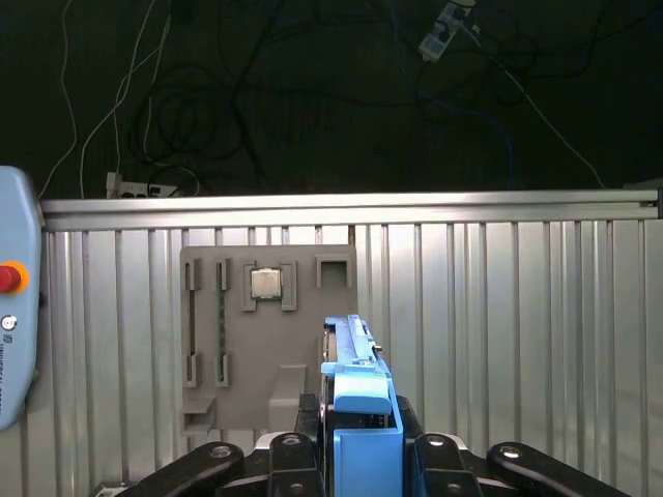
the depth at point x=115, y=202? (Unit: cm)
Point x=115, y=202 sits about 48.5 cm away.
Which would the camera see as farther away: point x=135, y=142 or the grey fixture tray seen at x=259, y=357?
My answer is point x=135, y=142.
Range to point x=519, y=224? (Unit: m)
Somewhere near 0.497 m.
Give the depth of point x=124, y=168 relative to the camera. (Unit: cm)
Maybe 132.1 cm.
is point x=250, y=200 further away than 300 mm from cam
yes
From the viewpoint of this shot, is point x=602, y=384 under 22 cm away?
no
